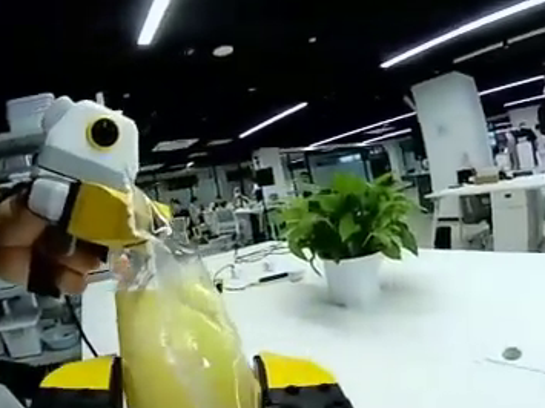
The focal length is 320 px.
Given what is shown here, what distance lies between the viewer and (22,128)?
1752 millimetres

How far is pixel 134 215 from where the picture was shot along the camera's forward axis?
114 mm

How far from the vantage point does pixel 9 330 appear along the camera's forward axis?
5.209 ft

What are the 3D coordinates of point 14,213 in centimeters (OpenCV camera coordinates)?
(-18.6, 0.6, 18.1)

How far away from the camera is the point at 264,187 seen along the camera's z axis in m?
5.54

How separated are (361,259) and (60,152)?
2.164ft

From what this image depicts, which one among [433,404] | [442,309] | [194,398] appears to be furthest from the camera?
[442,309]

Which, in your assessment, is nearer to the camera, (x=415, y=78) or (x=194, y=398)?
(x=194, y=398)

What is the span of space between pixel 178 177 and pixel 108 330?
485.2 centimetres

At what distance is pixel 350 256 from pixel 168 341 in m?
0.70

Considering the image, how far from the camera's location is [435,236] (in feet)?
11.18

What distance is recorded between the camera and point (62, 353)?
1.74 metres

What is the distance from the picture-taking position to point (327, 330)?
2.145ft

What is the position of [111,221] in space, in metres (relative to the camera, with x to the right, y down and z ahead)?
(-0.064, 0.007, 0.119)

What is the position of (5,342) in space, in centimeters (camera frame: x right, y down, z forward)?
(-183.1, 101.4, 155.2)

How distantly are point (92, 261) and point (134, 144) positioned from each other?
0.10m

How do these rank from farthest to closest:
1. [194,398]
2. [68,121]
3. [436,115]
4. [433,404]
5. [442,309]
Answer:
1. [436,115]
2. [442,309]
3. [433,404]
4. [68,121]
5. [194,398]

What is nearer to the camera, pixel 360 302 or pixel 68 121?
pixel 68 121

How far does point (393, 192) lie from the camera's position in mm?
749

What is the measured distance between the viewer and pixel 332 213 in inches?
28.82

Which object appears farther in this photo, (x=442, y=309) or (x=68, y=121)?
(x=442, y=309)

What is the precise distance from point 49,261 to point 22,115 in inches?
92.58

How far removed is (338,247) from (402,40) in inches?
152.80
